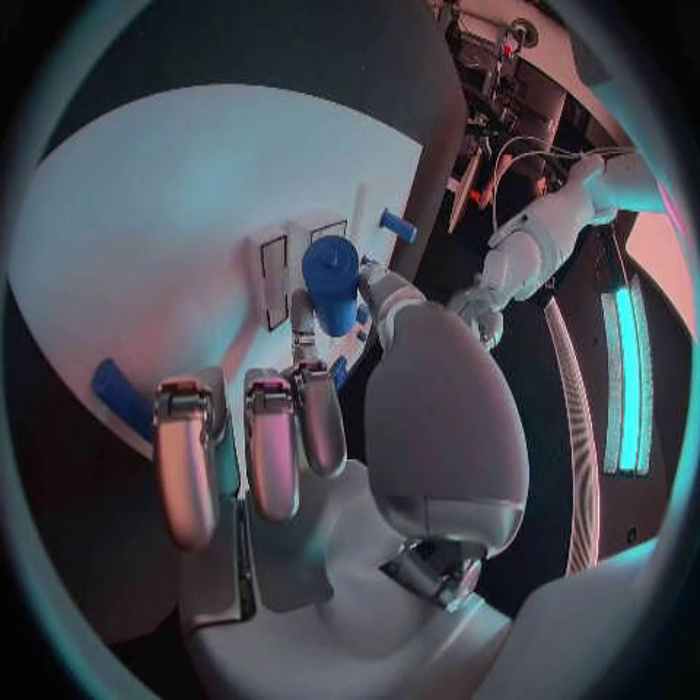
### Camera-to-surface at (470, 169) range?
Somewhere near 107.3 cm.

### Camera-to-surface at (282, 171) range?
Somewhere near 9.3 cm.

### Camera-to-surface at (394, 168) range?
Somewhere near 19.0 cm.

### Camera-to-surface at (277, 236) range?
Somewhere near 10.3 cm.

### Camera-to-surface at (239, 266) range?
Somewhere near 10.2 cm.

